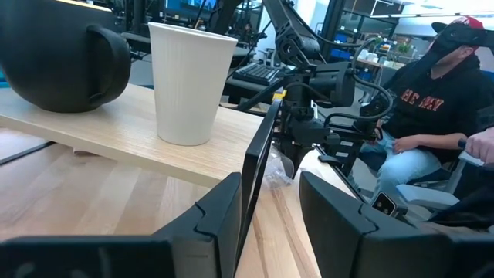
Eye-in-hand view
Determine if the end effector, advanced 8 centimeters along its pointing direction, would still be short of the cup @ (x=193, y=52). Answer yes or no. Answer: Yes.
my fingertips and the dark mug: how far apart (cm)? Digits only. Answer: 23
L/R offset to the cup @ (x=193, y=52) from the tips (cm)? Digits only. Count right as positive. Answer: -6
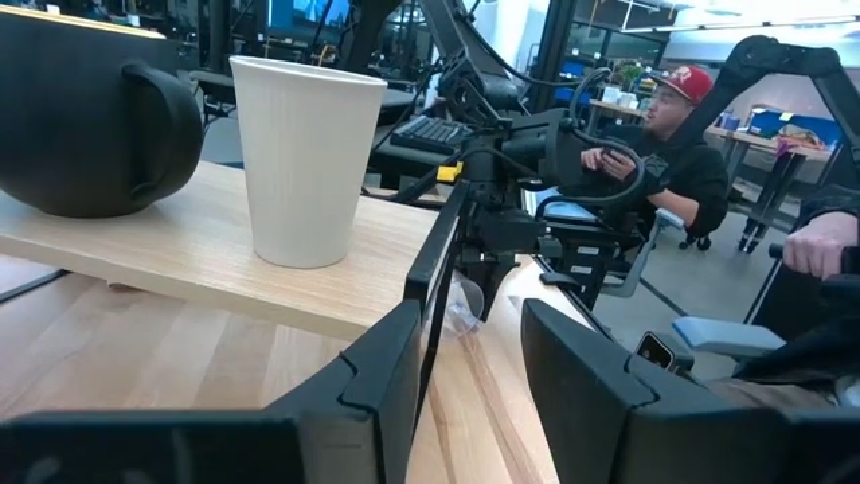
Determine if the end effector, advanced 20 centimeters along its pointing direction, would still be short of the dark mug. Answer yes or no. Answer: No.
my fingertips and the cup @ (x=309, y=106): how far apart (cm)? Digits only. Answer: 14
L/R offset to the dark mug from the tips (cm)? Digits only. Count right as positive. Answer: -18
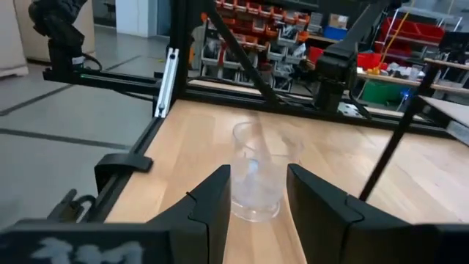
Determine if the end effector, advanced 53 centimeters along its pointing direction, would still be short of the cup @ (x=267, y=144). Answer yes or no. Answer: No.
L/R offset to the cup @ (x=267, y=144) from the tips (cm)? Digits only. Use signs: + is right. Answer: 4
